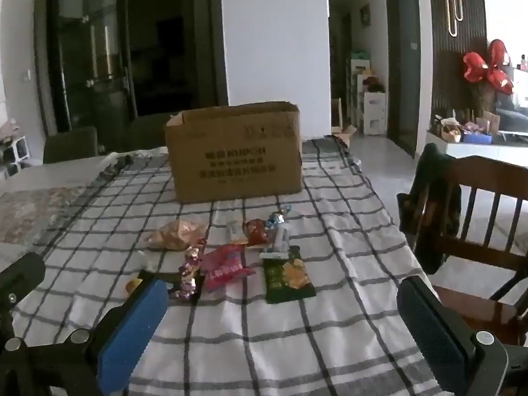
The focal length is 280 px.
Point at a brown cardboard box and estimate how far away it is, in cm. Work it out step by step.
Position in the image: (227, 152)
Endpoints: (169, 158), (300, 146)
Span in the image = sqrt((300 - 169)^2 + (158 - 146)^2) = 132 px
Actual span: about 22.6 cm
Distance = focal length * actual span / span in the image = 280 * 22.6 / 132 = 47.9 cm
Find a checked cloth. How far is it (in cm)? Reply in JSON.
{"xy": [239, 381], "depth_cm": 19.3}
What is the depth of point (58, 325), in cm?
22.5
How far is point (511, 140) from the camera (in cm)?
208.7
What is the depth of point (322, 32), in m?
1.377
